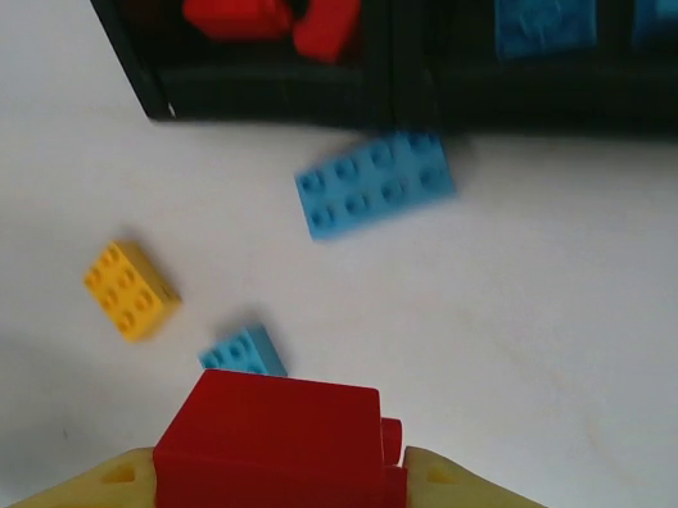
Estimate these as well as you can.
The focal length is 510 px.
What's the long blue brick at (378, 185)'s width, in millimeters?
33 millimeters
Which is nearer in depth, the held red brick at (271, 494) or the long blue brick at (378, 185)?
The held red brick
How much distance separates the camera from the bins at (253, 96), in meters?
0.216 meters
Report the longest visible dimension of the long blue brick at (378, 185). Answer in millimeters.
63 millimeters
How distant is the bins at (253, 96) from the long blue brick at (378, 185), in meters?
0.065 meters
